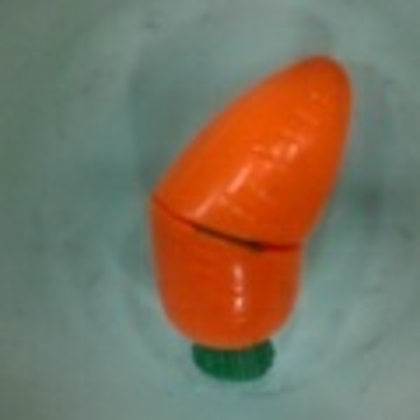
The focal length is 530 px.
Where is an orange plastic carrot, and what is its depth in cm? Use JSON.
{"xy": [232, 218], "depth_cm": 10.5}
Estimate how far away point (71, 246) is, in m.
0.14
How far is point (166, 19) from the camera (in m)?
0.12
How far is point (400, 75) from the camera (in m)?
0.13
